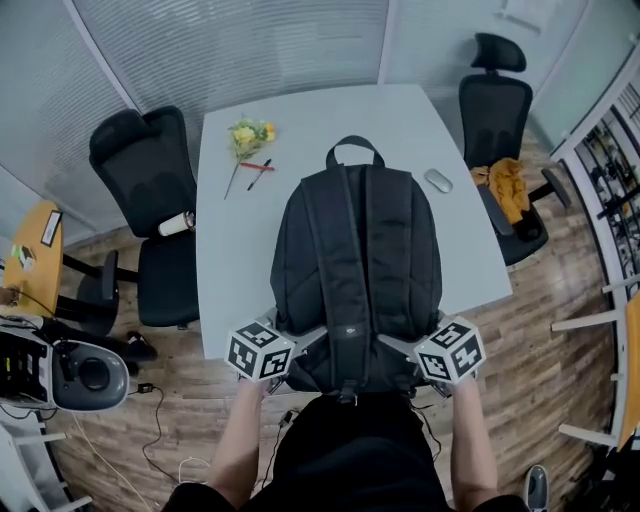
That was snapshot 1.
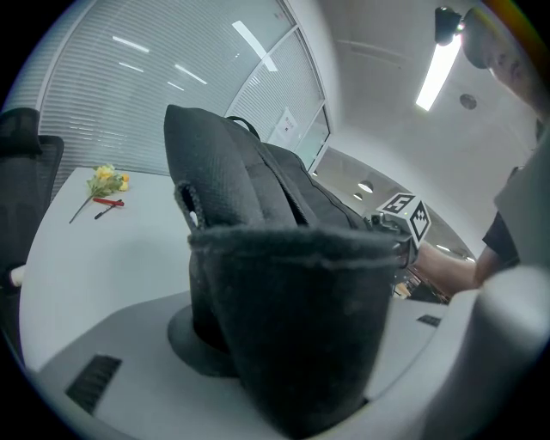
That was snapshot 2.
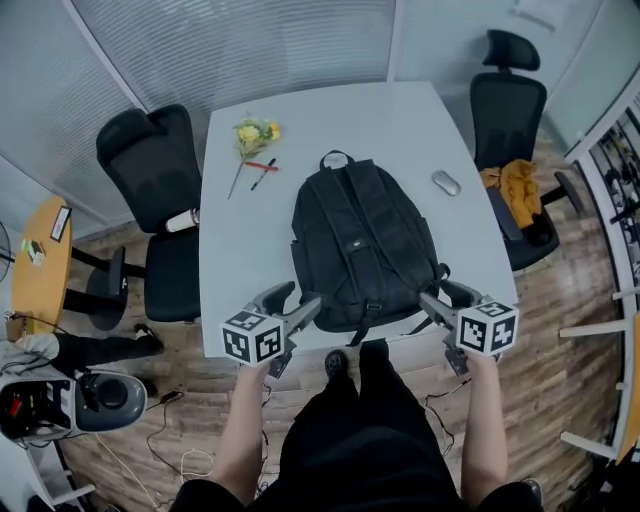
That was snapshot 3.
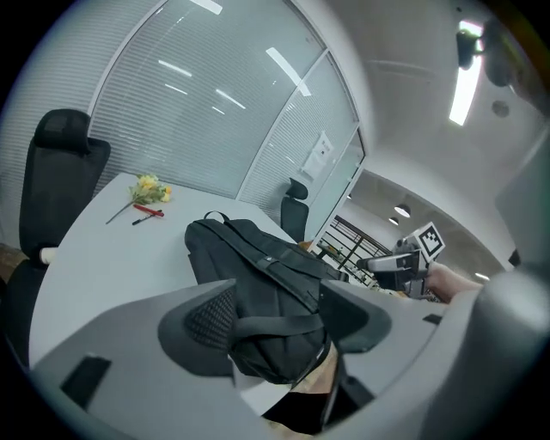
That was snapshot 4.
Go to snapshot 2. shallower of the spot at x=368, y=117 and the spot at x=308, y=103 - The spot at x=308, y=103.
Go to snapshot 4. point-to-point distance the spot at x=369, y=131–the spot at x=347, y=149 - 0.69 m.
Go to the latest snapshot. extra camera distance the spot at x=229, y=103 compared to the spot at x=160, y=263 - 0.35 m.
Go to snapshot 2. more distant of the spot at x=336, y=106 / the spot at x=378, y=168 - The spot at x=378, y=168.
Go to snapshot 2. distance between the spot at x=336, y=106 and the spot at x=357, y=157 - 1.03 m.
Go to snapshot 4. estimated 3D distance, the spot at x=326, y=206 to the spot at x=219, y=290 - 2.34 m.
